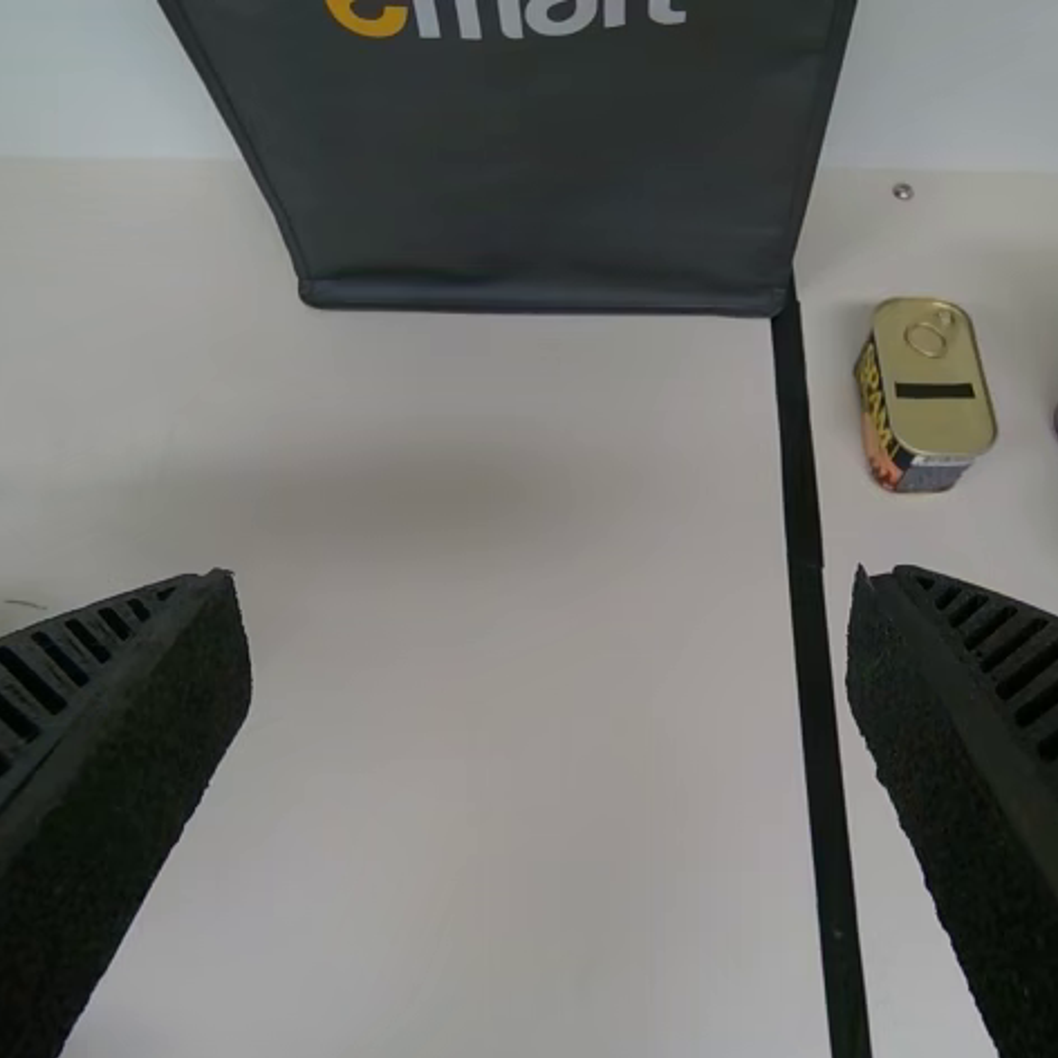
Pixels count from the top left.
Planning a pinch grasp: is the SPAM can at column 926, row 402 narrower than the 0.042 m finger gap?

no

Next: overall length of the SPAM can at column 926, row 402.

Somewhere around 0.108 m.

